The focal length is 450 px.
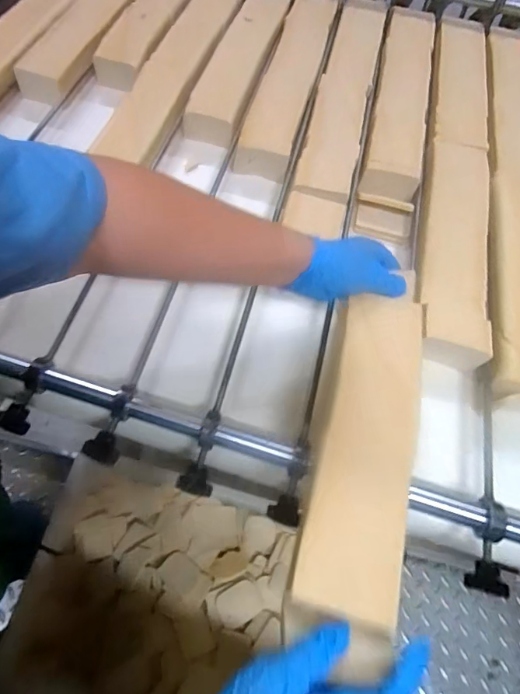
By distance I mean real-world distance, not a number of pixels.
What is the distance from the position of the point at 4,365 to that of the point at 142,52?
541mm

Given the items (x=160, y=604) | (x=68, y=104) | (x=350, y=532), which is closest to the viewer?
(x=350, y=532)

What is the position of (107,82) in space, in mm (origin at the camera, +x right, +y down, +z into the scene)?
(-259, -448, 698)

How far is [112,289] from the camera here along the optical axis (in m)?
0.57

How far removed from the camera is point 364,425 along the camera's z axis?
44.1 centimetres

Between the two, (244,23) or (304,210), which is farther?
(244,23)

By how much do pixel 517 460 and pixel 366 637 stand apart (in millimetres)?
275

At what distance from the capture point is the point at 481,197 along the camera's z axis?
631 millimetres

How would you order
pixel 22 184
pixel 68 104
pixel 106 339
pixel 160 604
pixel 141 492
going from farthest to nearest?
pixel 141 492 > pixel 160 604 > pixel 68 104 > pixel 106 339 > pixel 22 184

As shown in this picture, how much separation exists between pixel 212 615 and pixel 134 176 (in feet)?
2.56

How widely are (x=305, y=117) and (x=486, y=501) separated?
0.55 meters

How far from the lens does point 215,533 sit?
0.96 metres

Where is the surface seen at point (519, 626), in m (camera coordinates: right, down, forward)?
(0.667, 0.714, 1.342)

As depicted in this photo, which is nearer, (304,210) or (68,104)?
(304,210)

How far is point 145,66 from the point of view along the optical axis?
0.67 meters

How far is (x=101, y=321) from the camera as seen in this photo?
0.55m

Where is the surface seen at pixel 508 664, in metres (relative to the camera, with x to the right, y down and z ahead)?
(0.616, 0.785, 1.305)

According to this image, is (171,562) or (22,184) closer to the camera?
(22,184)

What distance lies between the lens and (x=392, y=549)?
0.39 meters

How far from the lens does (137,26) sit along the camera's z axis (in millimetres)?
707

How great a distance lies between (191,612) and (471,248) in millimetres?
754

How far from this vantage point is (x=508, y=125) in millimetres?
690

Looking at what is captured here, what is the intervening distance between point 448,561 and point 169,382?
107.2cm
